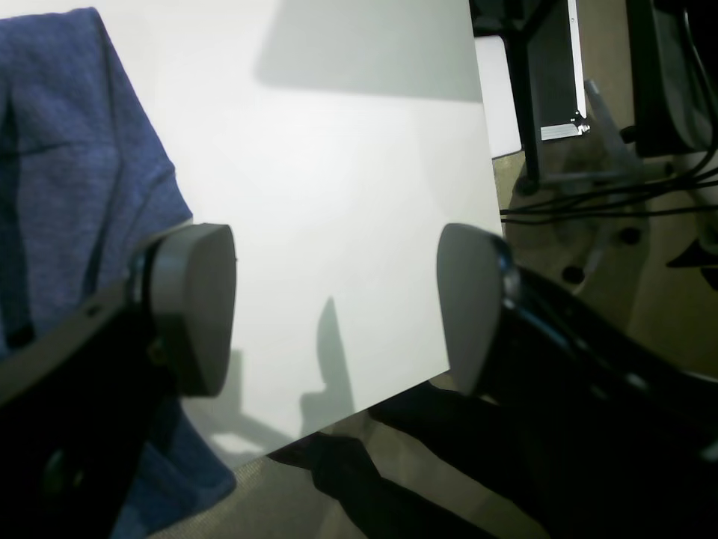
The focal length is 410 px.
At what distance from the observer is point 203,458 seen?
18.6 centimetres

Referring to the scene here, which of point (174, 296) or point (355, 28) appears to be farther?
point (355, 28)

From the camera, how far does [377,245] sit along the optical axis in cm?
24.2

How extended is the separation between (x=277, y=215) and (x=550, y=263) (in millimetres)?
1158

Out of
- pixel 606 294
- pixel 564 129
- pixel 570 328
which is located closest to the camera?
pixel 570 328

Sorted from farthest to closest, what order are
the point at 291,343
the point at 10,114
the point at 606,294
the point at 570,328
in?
the point at 606,294 > the point at 291,343 > the point at 10,114 > the point at 570,328

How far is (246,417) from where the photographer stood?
0.666 ft

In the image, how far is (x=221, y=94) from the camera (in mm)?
196

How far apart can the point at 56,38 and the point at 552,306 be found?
0.192 metres

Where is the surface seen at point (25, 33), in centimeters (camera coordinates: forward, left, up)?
(14.8, 12.2, 8.6)

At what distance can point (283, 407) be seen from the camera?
0.213 meters

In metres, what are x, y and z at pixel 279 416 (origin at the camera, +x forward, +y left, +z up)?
(0.212, 0.041, -0.076)

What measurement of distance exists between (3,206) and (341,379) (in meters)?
0.168

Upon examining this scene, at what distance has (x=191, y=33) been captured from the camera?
0.188 metres

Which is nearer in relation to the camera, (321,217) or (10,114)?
(10,114)

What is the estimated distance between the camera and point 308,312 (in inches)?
8.66

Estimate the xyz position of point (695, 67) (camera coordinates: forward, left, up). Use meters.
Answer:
(0.243, -0.201, 0.121)

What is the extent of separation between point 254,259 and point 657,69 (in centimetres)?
24.7

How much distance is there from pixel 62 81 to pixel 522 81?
0.747 meters

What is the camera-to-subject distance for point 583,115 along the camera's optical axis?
2.725 feet

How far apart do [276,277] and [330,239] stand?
1.45 inches

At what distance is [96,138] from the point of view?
6.15 inches
